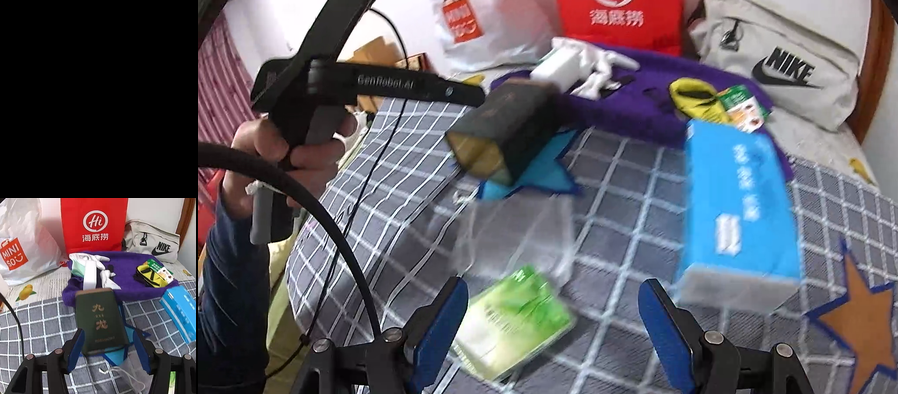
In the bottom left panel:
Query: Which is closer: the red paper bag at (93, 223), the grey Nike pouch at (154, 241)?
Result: The red paper bag
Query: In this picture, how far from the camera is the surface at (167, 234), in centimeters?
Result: 36.5cm
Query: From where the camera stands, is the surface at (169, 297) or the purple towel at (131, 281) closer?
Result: The surface at (169, 297)
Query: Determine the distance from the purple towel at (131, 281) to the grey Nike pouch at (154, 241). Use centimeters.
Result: 25.0cm
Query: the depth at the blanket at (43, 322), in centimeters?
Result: 21.9cm
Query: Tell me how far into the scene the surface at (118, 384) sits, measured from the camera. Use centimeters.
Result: 14.2cm
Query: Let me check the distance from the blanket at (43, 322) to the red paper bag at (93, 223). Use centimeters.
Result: 34.2cm
